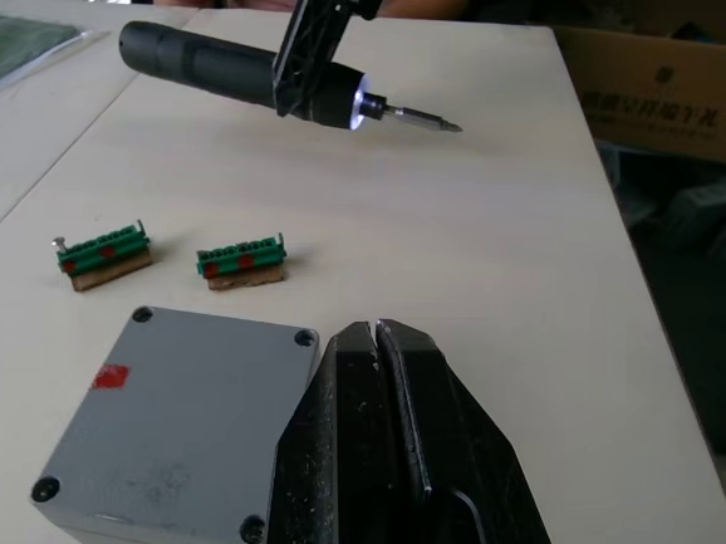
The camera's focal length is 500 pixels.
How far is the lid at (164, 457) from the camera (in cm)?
16.7
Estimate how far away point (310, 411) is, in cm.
7.0
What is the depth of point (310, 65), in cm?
29.3
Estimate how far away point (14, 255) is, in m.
0.286
